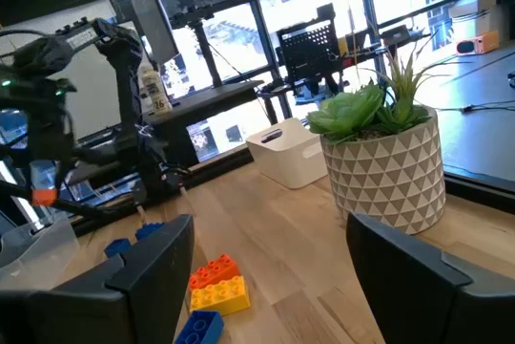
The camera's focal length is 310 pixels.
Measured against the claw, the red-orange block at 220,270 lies left.
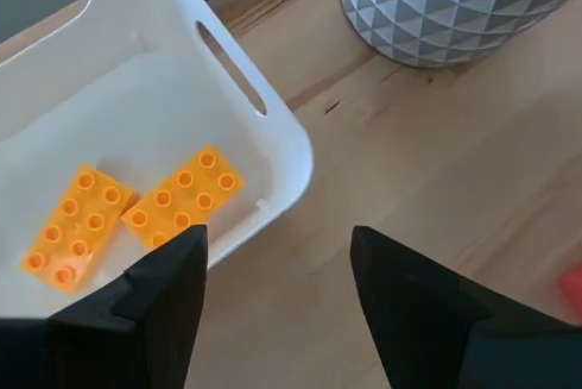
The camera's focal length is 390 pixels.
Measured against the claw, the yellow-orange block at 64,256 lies left.
